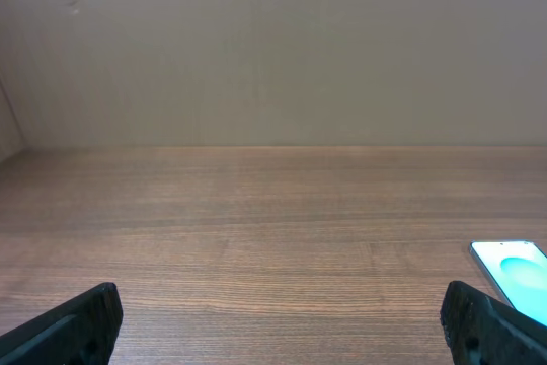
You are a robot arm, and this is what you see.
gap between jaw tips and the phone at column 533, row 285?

333 mm

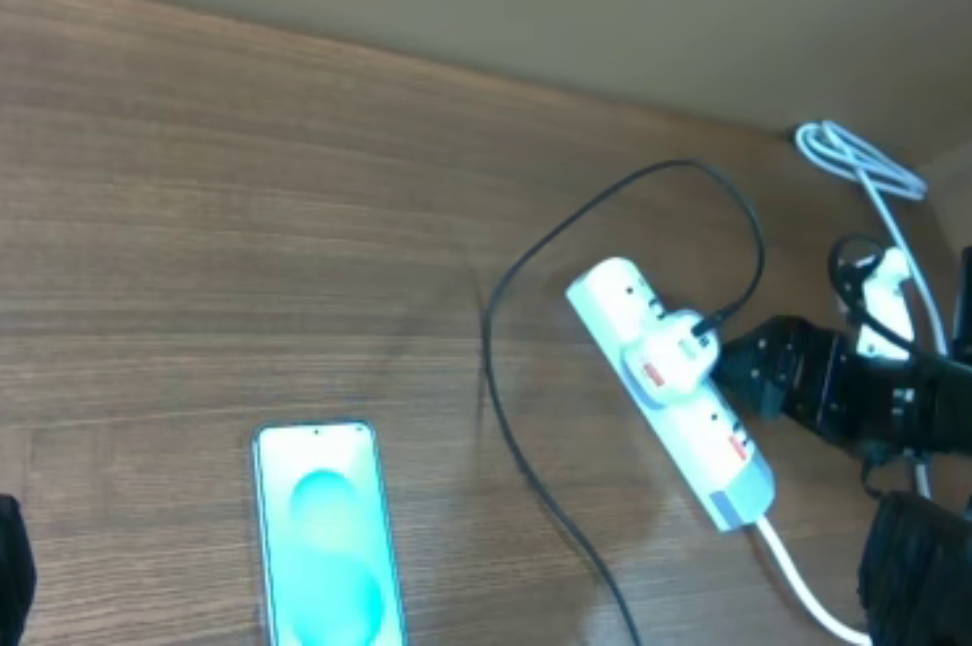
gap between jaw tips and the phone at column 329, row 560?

376 mm

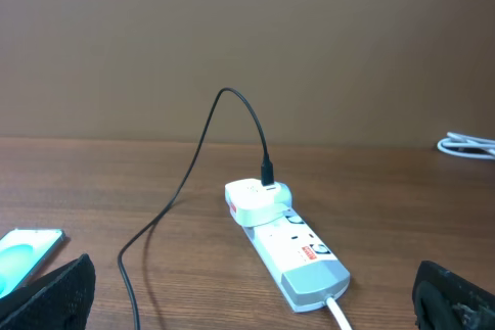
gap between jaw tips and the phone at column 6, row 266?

362 mm

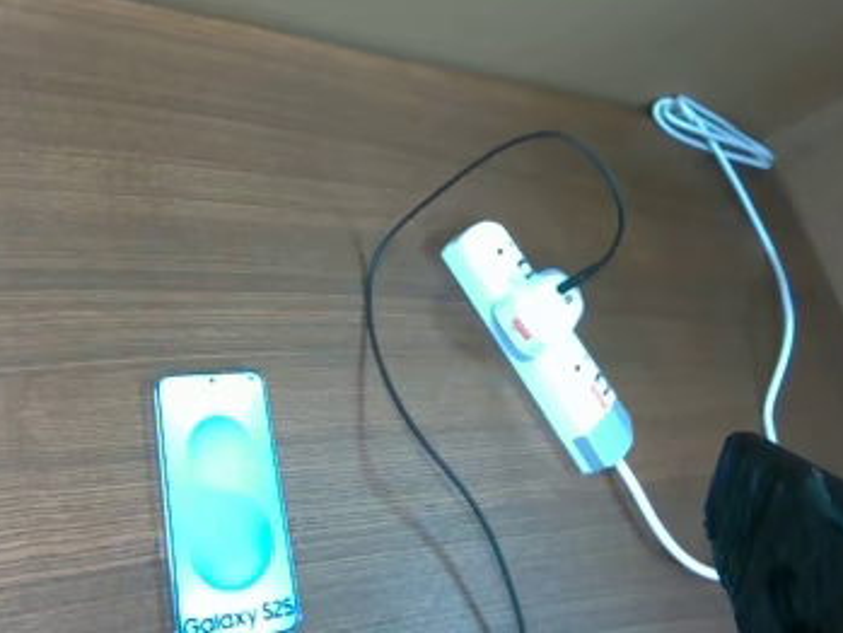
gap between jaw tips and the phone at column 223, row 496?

377 mm

